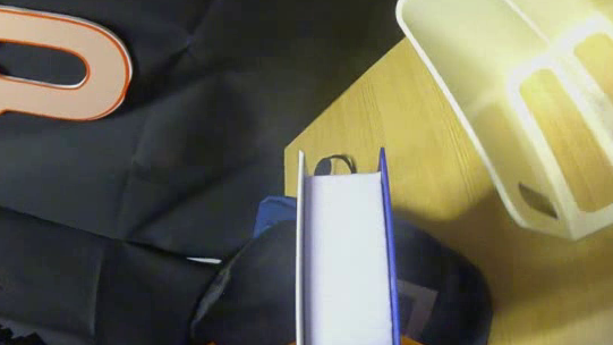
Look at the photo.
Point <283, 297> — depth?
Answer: ~288 millimeters
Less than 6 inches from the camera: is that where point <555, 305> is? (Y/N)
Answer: N
